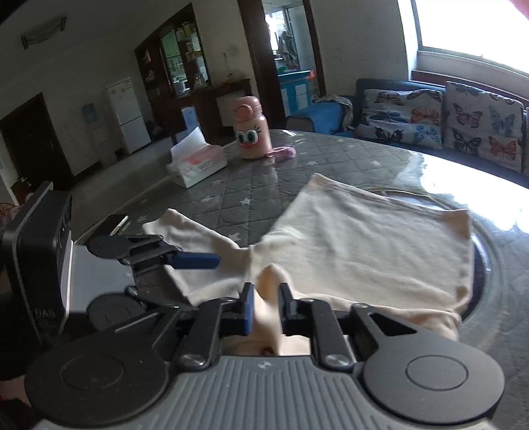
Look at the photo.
Prompt: I need the width of the pink bottle at pixel (x=250, y=126). Use cm.
Response: 8.1 centimetres

Prompt: camera to the cream garment at pixel (x=344, y=245) distance pls
Use cm.
Response: 31.2 centimetres

Prompt: What distance separates the pink bottle at pixel (x=250, y=126) from the camera? Use cm.
Response: 54.6 centimetres

